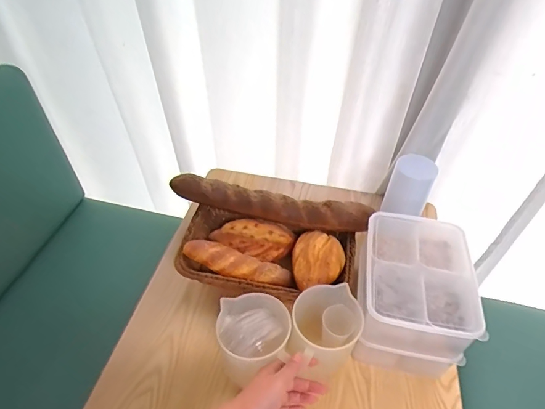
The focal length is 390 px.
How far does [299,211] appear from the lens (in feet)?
2.724

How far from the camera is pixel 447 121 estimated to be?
0.843 m

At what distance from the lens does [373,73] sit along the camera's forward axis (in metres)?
0.817

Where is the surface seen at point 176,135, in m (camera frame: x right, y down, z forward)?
(-0.307, -0.220, 1.253)

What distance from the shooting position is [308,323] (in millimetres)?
659

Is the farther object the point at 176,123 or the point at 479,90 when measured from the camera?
the point at 176,123

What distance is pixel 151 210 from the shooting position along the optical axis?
5.226ft

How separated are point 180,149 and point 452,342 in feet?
3.222

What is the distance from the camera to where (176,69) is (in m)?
1.071

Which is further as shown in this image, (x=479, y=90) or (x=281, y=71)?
(x=281, y=71)

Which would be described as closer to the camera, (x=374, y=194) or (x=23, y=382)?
(x=374, y=194)

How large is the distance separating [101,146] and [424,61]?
3.485 feet

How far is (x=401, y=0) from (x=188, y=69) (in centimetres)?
62.2

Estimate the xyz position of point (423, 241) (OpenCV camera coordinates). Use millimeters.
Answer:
(284, 70, 732)

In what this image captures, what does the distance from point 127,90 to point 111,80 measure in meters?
0.064

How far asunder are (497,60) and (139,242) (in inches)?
61.07

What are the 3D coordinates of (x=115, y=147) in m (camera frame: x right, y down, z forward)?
(-0.542, -0.197, 1.350)

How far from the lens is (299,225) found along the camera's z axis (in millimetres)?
837

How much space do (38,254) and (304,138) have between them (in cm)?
101.3

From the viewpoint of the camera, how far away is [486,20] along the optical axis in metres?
0.665

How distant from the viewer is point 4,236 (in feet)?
3.804

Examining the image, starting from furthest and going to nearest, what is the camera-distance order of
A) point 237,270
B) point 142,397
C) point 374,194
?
point 374,194, point 237,270, point 142,397

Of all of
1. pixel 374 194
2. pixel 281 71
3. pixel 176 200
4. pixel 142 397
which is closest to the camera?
pixel 142 397
